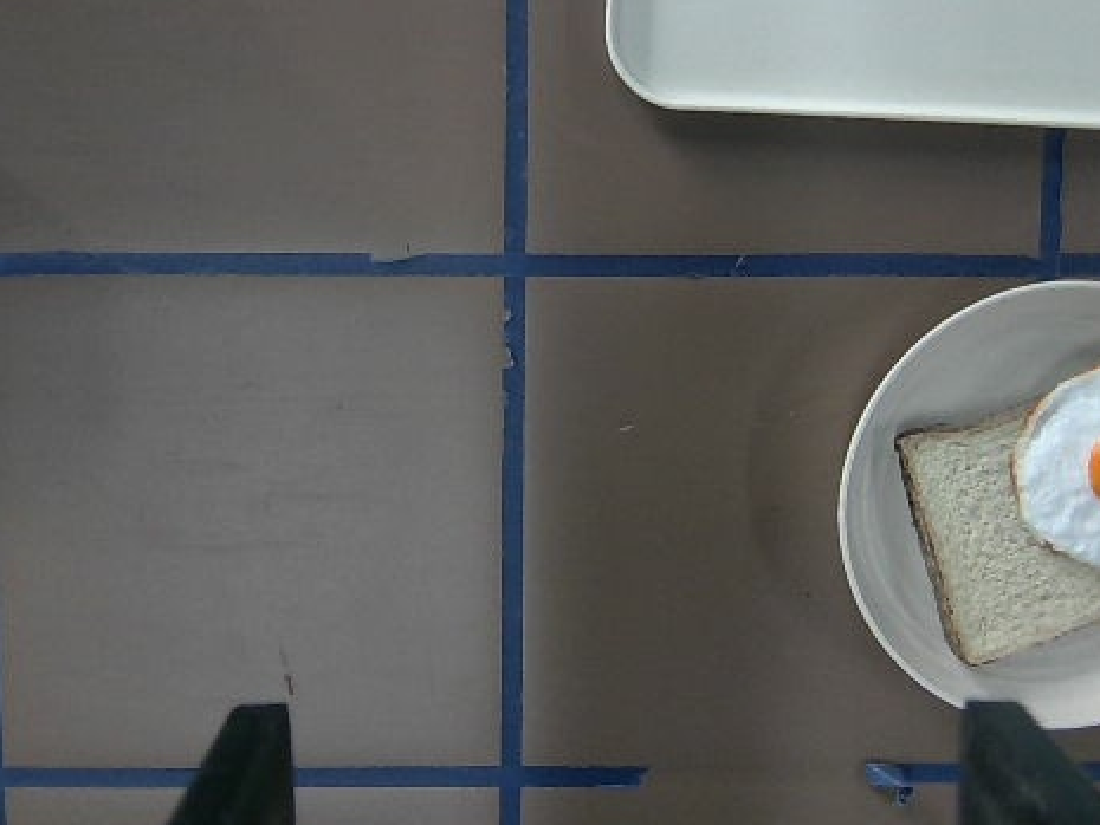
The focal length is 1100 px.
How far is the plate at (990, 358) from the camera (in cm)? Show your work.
Real size: about 19.8 cm
Edge pixels: (1060, 282), (1060, 726)
Size in pixels = 726 - 282 = 444 px
Distance = focal length * real size / size in pixels = 1100 * 19.8 / 444 = 49.1 cm
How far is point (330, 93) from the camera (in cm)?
48.2
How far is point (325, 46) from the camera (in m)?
0.48
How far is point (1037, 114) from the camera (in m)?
0.48
